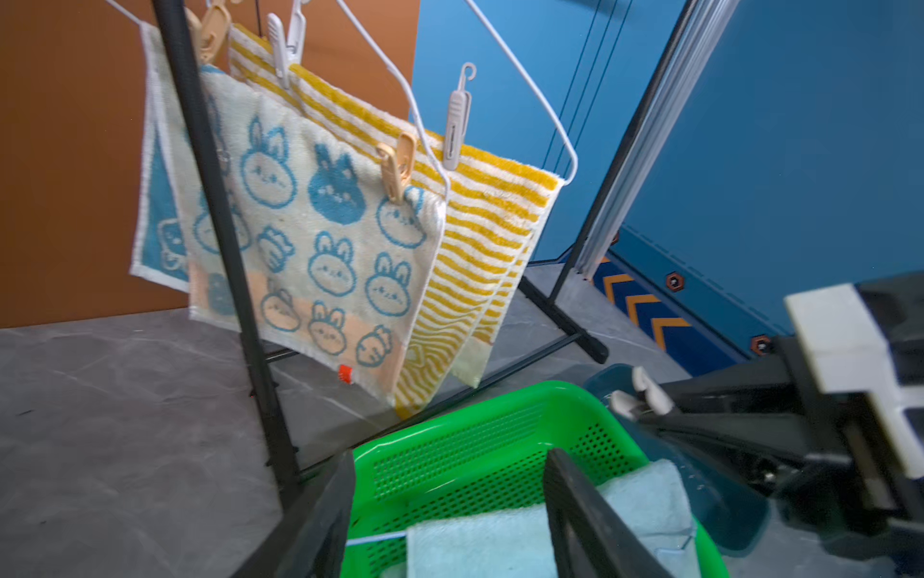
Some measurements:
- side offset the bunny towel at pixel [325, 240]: 12 cm to the left
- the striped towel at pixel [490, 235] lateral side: right
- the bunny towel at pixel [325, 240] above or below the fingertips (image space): above
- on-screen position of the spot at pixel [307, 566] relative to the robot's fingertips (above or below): below
